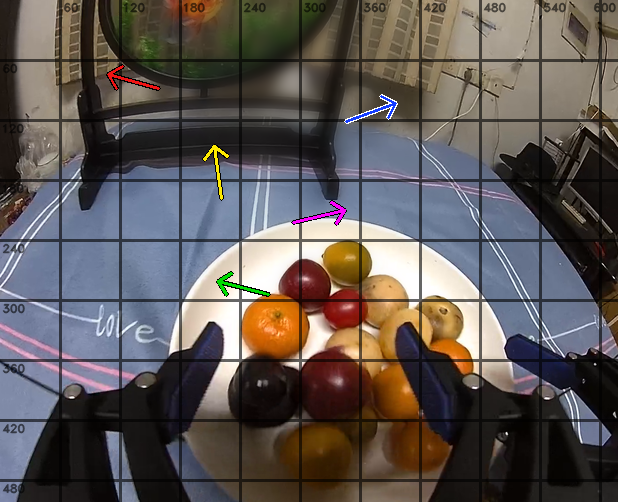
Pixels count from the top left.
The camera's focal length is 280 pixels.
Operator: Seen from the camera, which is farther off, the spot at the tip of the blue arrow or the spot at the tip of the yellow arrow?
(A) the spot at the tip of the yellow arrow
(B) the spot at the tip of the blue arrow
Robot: B
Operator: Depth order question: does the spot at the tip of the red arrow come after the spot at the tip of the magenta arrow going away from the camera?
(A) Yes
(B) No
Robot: A
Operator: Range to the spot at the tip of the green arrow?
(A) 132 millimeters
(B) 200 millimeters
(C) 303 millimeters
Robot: B
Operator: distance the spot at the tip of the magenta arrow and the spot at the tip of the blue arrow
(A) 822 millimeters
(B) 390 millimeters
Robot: A
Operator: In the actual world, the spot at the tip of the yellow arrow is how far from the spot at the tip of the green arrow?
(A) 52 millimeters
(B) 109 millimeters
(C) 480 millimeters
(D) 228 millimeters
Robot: D
